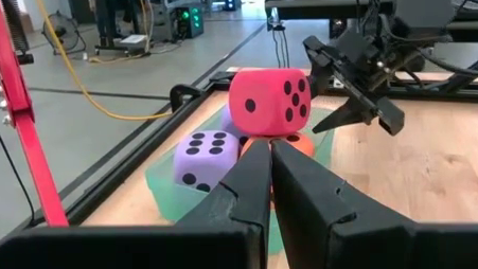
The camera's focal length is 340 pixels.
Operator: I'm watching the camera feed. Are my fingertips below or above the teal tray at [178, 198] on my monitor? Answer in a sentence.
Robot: In the photo, the fingertips are above the teal tray at [178, 198].
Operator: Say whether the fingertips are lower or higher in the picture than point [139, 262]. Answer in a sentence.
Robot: The fingertips are higher in the picture.
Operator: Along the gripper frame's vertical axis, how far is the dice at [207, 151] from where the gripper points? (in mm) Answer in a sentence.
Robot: Jog 154 millimetres down.
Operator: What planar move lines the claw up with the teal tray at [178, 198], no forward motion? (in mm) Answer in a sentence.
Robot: Translate 78 millimetres left and 193 millimetres down.
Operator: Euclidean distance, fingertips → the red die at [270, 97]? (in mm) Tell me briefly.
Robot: 293 millimetres.
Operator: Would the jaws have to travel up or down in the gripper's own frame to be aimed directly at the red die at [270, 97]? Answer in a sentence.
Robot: Move down.
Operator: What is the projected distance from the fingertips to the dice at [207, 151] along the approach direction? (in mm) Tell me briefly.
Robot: Roughly 266 millimetres ahead of the tips.
